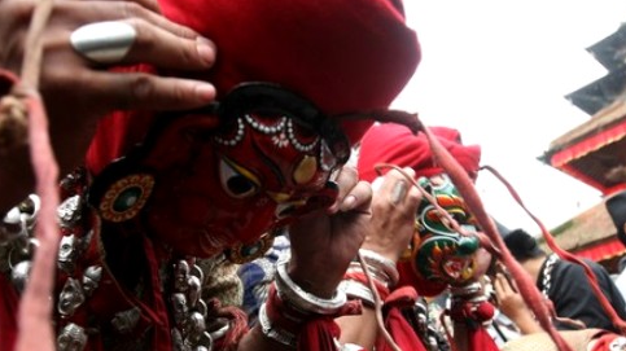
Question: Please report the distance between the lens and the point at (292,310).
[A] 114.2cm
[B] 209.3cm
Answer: [A]

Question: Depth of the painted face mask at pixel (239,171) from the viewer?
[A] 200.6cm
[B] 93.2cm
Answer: [B]

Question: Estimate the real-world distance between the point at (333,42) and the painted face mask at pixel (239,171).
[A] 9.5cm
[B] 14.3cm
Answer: [B]

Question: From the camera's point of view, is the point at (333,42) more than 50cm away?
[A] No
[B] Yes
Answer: [B]

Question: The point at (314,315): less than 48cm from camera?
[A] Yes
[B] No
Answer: [B]

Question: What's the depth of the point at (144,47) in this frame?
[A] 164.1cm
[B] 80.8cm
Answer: [B]

